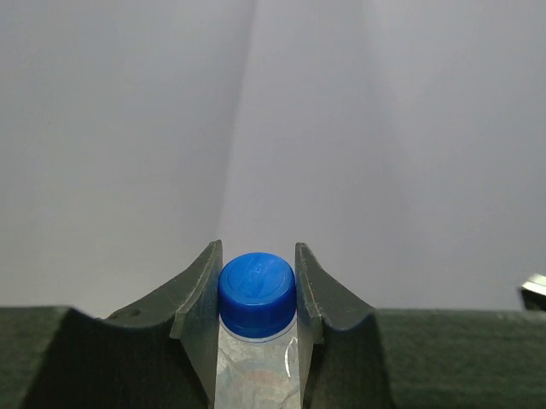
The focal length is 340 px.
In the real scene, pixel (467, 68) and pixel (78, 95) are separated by 0.621 metres, point to point.
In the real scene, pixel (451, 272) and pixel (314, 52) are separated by 0.466 metres, point to point.
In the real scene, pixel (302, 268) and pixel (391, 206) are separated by 0.529 metres, point to point.
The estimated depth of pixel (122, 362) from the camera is 0.052 metres.
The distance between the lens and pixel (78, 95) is 0.525 metres.
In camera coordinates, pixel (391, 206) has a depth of 0.600 metres.
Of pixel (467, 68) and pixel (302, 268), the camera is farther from pixel (467, 68).
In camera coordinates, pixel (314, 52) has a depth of 0.576 metres.
